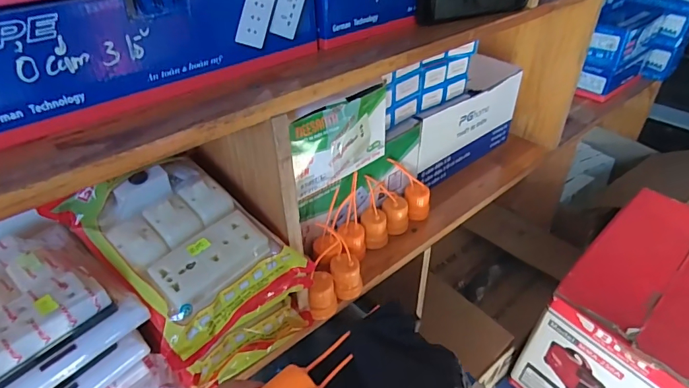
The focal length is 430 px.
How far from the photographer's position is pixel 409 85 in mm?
601

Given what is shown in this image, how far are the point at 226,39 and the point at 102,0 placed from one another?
0.320ft

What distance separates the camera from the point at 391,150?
613mm

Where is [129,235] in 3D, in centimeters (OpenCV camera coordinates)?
(-20.1, 3.9, 40.4)

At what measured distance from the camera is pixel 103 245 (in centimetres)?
40.0

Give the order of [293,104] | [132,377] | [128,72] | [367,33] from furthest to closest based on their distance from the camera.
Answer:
1. [367,33]
2. [132,377]
3. [293,104]
4. [128,72]

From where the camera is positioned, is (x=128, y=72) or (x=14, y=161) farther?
(x=128, y=72)

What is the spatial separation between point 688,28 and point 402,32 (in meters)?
0.970

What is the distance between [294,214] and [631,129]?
1.270 m

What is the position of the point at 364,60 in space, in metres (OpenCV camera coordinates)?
(0.022, -0.148, 0.477)

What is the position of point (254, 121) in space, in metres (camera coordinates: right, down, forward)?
(-0.072, -0.058, 0.344)

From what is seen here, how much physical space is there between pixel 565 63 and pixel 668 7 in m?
0.538

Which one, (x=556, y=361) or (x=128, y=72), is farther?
(x=556, y=361)

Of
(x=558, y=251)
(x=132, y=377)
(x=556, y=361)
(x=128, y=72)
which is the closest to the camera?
(x=128, y=72)

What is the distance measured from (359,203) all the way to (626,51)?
0.775 m

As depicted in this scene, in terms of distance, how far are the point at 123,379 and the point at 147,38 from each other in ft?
0.985

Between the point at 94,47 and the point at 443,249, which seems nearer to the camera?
the point at 94,47

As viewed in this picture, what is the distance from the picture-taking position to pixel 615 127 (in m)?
1.326

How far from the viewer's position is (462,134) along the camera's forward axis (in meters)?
0.740

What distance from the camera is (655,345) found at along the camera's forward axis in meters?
0.596

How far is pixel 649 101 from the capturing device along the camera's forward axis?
1.229 metres

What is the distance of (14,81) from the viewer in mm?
281

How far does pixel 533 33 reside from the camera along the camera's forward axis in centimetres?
77.6
